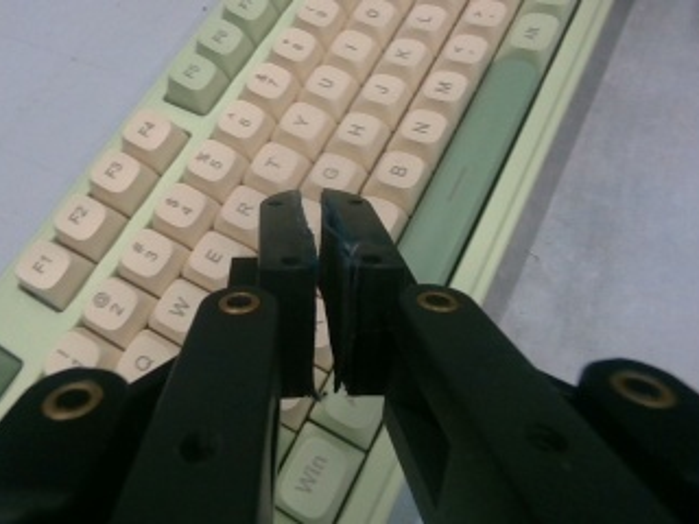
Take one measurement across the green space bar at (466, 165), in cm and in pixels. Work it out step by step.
True span ≈ 1.8 cm
Edge pixels: (444, 155), (495, 179)
Span in pixels = √((495 − 444)² + (179 − 155)²) = 56 px
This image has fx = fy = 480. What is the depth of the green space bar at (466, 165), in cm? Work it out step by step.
Depth = focal length × true span ÷ span in pixels = 480 × 1.8 ÷ 56 = 15.4 cm
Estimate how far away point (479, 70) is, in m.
0.166
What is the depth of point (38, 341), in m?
0.147
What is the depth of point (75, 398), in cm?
6.2
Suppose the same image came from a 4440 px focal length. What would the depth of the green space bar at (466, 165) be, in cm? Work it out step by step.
Depth = focal length × true span ÷ span in pixels = 4440 × 1.8 ÷ 56 = 142.7 cm
